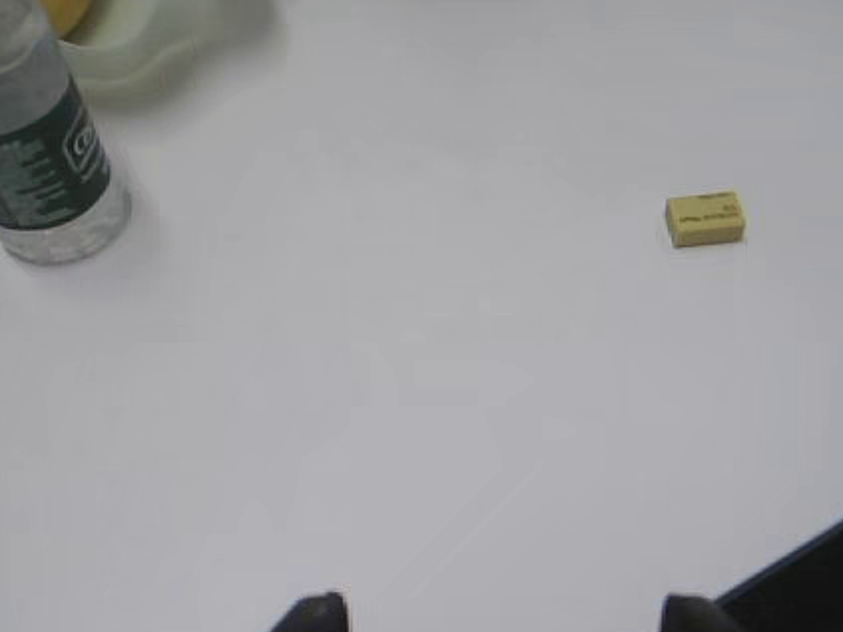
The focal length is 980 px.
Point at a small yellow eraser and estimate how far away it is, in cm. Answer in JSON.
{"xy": [702, 220], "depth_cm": 44.0}
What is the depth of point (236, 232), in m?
0.45
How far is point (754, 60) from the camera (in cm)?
51.5
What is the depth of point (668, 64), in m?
0.51
